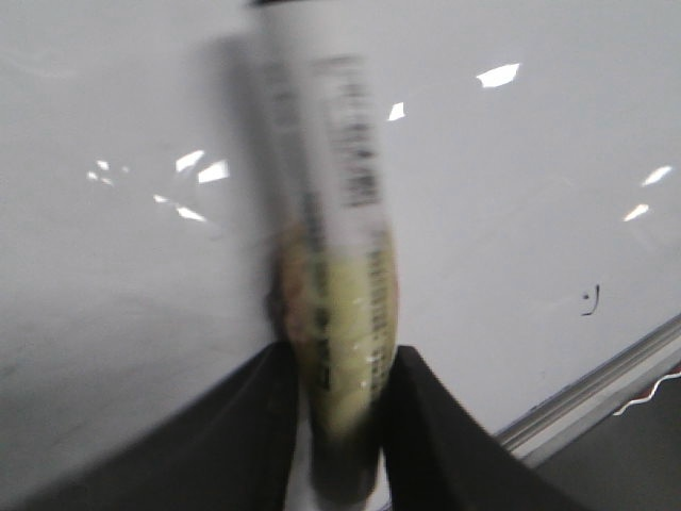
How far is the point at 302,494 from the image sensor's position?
0.136 meters

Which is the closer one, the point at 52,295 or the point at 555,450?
the point at 52,295

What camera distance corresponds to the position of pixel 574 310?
19.0 centimetres

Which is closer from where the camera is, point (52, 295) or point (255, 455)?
point (255, 455)

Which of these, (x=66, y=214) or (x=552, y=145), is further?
(x=552, y=145)

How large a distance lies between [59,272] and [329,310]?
0.055 metres

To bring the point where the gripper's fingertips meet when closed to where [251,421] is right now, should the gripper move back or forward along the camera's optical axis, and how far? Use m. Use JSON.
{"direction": "back", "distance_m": 0.036}

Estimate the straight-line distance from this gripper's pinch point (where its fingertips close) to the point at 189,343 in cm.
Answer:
3.6

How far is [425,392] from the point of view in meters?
0.092

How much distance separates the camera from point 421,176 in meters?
0.145

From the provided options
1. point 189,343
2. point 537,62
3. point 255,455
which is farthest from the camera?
point 537,62

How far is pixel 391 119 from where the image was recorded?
0.445 ft

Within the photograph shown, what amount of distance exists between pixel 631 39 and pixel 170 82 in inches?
5.98

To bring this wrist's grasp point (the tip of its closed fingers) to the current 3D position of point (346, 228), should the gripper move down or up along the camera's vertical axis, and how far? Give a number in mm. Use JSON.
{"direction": "up", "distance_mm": 34}

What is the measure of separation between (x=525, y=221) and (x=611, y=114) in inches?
1.96

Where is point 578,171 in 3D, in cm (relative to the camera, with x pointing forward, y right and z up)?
(17.7, 7.9, 2.1)

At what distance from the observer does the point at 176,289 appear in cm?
11.7

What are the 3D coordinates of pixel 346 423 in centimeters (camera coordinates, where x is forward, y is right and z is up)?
(10.5, 0.1, -3.7)

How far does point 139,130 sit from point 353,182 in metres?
0.044

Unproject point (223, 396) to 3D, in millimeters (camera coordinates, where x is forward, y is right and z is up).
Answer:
(129, -29, -40)

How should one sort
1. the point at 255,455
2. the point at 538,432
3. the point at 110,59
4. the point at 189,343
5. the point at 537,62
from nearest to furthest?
the point at 255,455 < the point at 110,59 < the point at 189,343 < the point at 537,62 < the point at 538,432

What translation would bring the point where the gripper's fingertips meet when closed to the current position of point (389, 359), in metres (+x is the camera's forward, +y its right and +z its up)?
(-0.010, 0.010, 0.008)

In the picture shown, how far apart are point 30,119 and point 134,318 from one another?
0.044 metres

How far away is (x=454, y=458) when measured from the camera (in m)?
0.073

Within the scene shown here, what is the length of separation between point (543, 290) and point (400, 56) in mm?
96

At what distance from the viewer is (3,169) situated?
0.097 meters

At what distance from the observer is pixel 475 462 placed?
7.3cm
